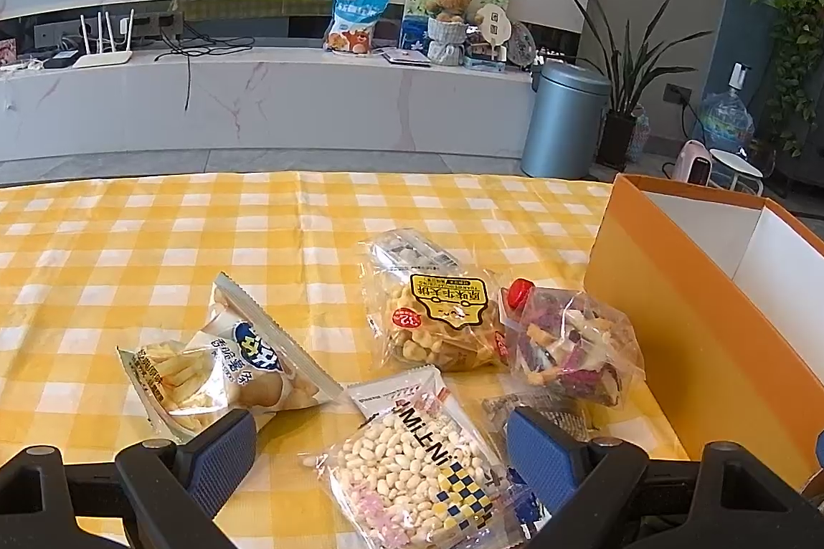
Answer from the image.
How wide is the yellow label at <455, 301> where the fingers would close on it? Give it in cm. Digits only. 5.0
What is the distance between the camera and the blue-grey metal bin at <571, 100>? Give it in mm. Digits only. 1565
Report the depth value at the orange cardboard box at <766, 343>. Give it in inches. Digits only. 9.9
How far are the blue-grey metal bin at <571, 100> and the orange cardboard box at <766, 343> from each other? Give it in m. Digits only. 1.512
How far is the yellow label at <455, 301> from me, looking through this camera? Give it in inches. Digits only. 14.8
